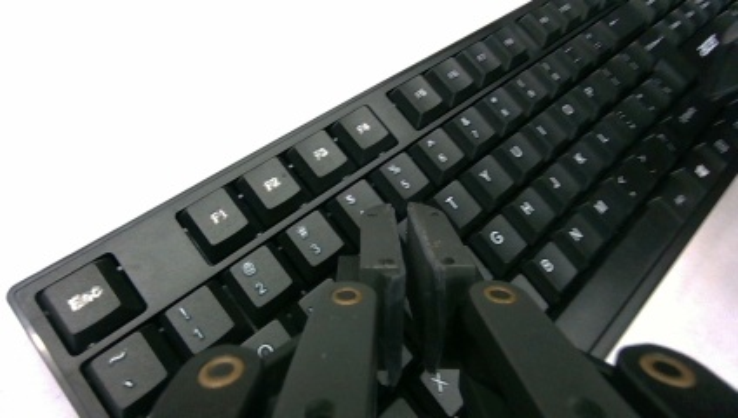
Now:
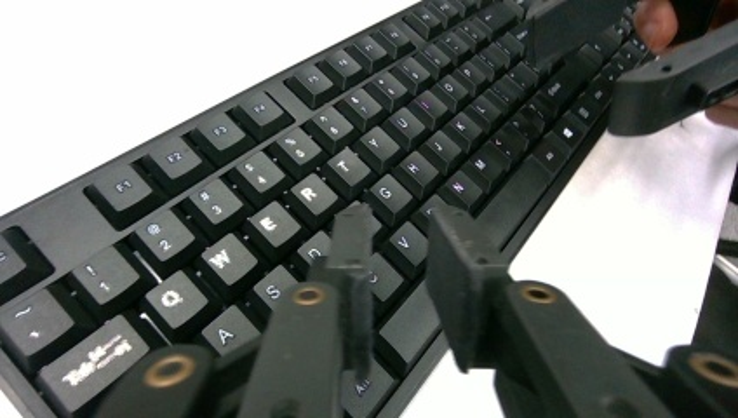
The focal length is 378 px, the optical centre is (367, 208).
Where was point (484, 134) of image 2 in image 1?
[605, 169]
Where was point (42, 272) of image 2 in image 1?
[135, 310]
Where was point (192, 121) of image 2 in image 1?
[289, 138]
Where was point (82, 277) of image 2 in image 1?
[176, 321]
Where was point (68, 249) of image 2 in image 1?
[161, 284]
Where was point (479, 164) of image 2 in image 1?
[600, 206]
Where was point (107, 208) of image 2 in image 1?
[200, 239]
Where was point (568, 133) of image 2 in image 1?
[702, 171]
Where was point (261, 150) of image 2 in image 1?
[363, 178]
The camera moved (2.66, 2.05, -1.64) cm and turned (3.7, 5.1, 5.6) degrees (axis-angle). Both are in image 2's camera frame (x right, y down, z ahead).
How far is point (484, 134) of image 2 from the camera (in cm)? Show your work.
In image 1: (605, 169)
Lens distortion: small
Without the rotation = (605, 169) rotated by (-3.7, -5.1, -5.6) degrees = (556, 175)
Shift in x = 556 - 484 = 72 px
Pixels from centre = 556 - 367 = 189 px
Depth = (focal length · move right - pixels from centre · move ahead) / shift = (378 · 2.66 - 189 · (-1.64)) / 72 = (1005.48 - (-309.96)) / 72 = 1315.44 / 72 = 18.3 cm
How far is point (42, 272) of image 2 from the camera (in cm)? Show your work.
In image 1: (135, 310)
Lens distortion: small
Without the rotation = (135, 310) rotated by (-3.7, -5.1, -5.6) degrees = (93, 370)
Shift in y = 370 - 272 = 98 px
Pixels from centre = 370 - 208 = 162 px
Depth = (focal length · move down - pixels from centre · move ahead) / shift = (378 · 2.05 - 162 · (-1.64)) / 98 = (774.9 - (-265.68)) / 98 = 1040.58 / 98 = 10.6 cm
